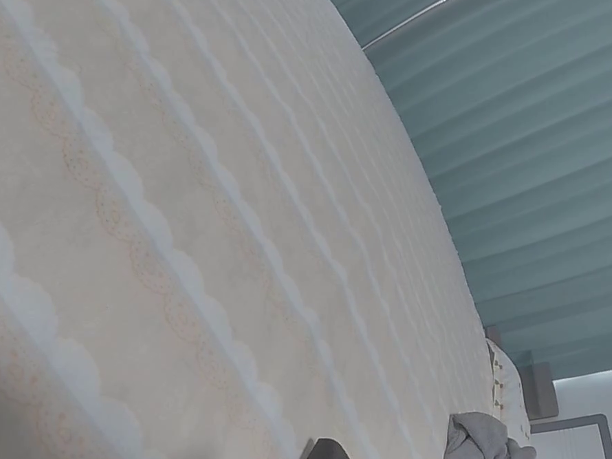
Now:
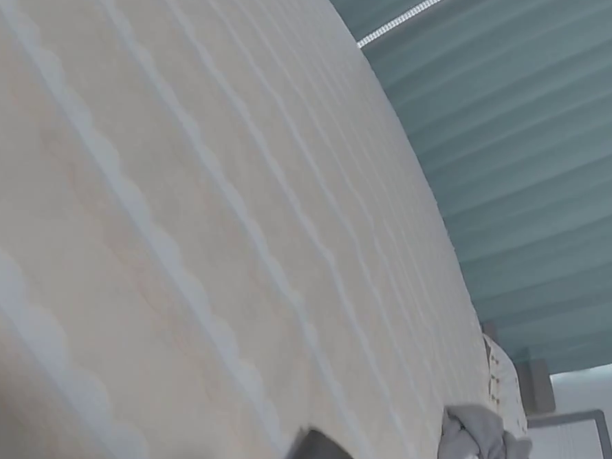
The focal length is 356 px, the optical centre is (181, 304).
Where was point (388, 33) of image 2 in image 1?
[392, 37]
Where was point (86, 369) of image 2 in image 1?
[114, 398]
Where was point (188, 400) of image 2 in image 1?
[211, 423]
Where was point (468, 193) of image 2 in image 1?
[472, 197]
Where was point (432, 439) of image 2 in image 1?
[438, 448]
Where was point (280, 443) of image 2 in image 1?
[295, 458]
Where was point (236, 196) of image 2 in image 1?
[253, 215]
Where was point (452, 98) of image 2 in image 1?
[456, 103]
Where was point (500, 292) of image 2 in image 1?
[503, 296]
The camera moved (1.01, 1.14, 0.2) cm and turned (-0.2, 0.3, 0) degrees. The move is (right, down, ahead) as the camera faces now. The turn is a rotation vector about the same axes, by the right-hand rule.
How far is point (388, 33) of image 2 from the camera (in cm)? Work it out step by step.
Match in image 1: (392, 37)
Lens distortion: too large to triangulate
Depth by eye ≈ 103.9 cm
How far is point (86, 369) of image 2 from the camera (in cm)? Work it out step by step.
Match in image 1: (114, 398)
Lens distortion: small
With the camera's turn undone = (114, 398) rotated by (0.2, -0.3, 0) degrees = (112, 397)
Disparity in y = 397 − 369 = 28 px
Pixels from centre = 397 − 304 = 93 px
Depth = (focal length × move down − pixels from centre × move ahead) ÷ disparity = (356 × 1.14 − 93 × 0.2) ÷ 28 = (405.84 − 18.6) ÷ 28 = 387.24 ÷ 28 = 13.8 cm
